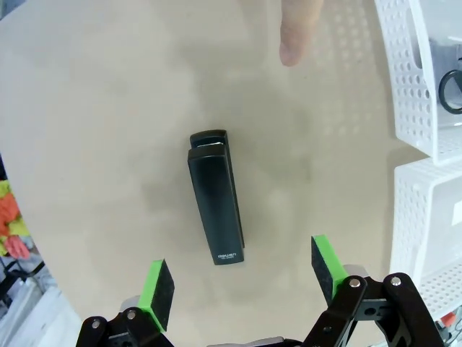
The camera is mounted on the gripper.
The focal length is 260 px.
The real width of the small black stapler is roughly 0.03 meters.
Tip to tip, the small black stapler measures about 0.12 meters.
